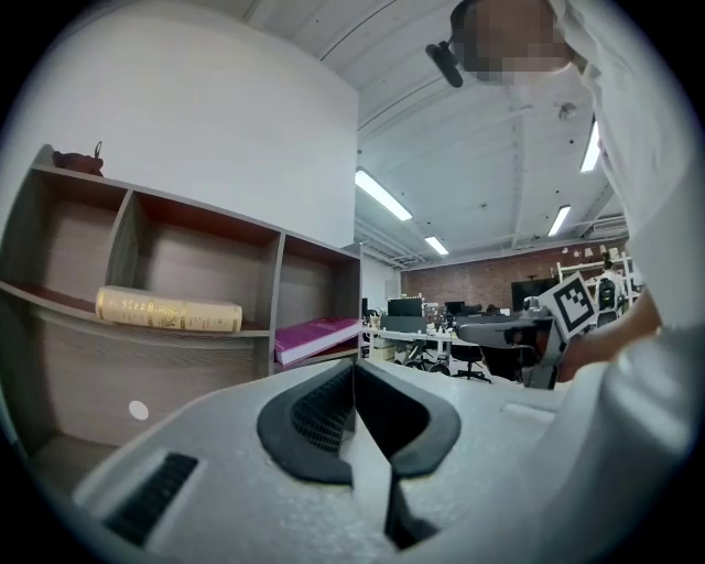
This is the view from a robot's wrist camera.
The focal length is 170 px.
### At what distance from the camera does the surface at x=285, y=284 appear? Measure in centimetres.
46.4 cm

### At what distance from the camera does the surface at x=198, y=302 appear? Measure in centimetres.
19.9 cm

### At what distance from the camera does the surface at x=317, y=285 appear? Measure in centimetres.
54.8 cm

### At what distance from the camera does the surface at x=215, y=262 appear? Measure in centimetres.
33.1 cm

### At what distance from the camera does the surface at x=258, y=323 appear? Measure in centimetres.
35.7 cm

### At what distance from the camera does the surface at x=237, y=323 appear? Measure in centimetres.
23.0 cm

